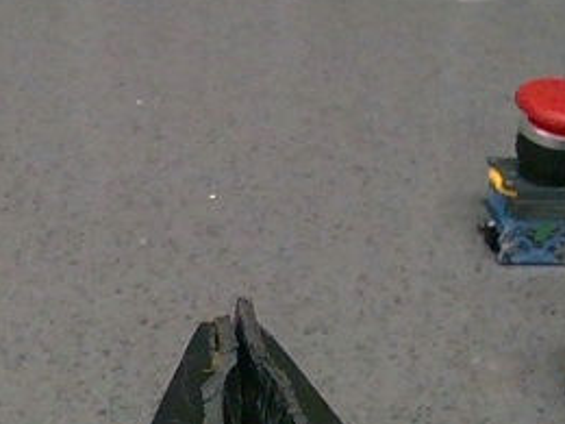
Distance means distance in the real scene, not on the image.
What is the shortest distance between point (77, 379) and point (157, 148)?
0.171 m

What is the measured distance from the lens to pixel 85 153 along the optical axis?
1.469 ft

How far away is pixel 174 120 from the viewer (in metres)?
0.487

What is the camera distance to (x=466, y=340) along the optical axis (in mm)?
359

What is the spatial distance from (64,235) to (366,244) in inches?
5.37

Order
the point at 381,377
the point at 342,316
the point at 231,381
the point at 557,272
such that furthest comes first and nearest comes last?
1. the point at 557,272
2. the point at 342,316
3. the point at 381,377
4. the point at 231,381

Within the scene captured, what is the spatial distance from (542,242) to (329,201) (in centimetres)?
9.6

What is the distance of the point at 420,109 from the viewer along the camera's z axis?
20.62 inches

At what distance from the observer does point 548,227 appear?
0.394 m

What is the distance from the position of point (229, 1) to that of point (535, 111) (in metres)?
0.343

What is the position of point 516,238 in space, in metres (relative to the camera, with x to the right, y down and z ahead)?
(0.099, 0.010, 0.396)

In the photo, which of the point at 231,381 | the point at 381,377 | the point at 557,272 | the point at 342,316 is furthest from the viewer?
the point at 557,272

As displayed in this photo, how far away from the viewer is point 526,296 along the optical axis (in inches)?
15.18

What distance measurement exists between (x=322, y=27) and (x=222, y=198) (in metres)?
0.244

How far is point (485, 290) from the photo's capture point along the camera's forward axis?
0.387 meters

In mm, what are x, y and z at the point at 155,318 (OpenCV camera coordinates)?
(-51, 42, 347)

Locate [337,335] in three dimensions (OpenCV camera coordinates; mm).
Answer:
(20, 48, 352)

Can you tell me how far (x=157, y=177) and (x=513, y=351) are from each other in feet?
0.601

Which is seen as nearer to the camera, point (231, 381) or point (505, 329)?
point (231, 381)

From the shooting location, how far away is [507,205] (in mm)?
390

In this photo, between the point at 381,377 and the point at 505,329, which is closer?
the point at 381,377

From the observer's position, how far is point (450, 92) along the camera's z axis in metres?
0.548

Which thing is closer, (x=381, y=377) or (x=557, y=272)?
(x=381, y=377)
